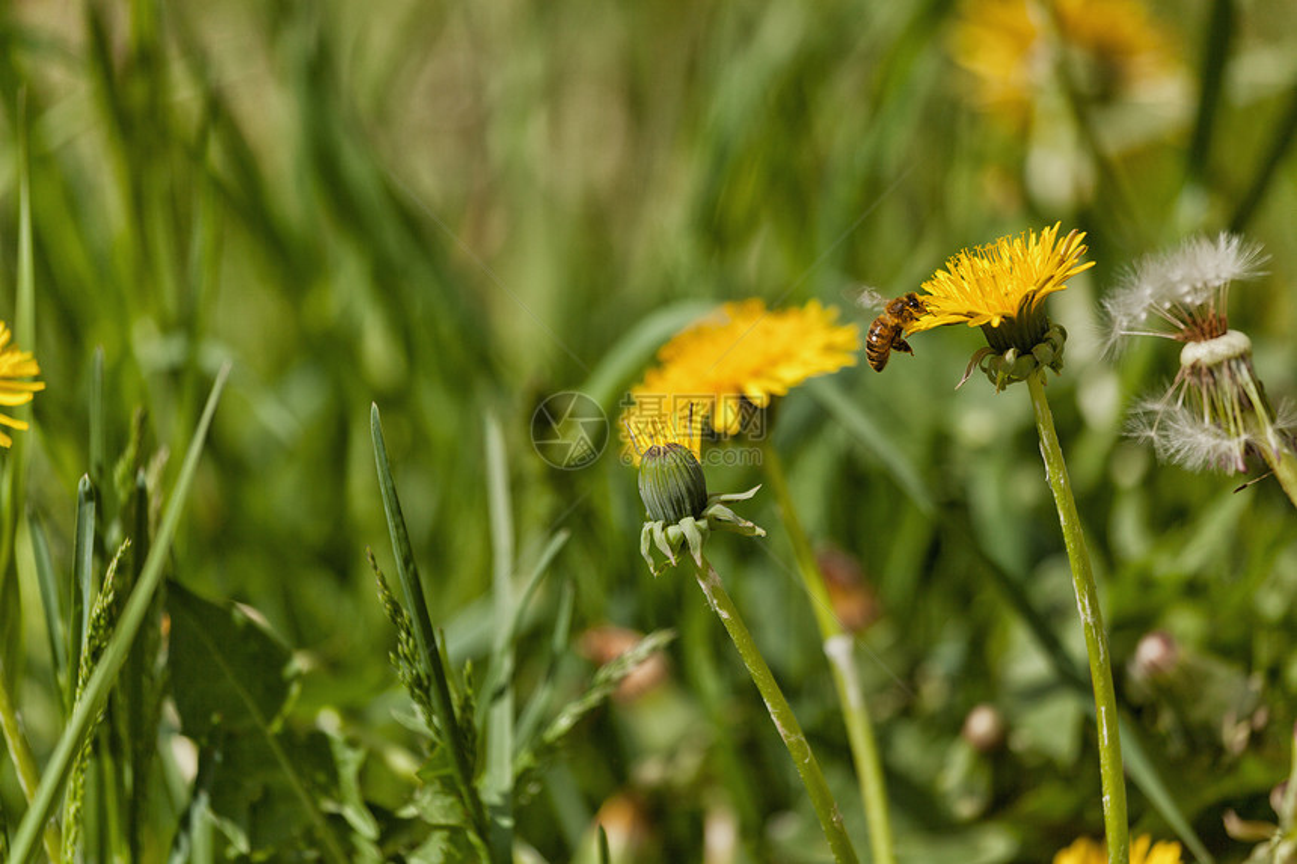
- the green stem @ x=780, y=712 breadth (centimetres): 0.4
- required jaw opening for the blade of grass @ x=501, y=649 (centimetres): 0.4
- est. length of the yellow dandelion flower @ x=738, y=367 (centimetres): 5.0
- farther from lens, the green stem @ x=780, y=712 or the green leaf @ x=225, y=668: green leaf
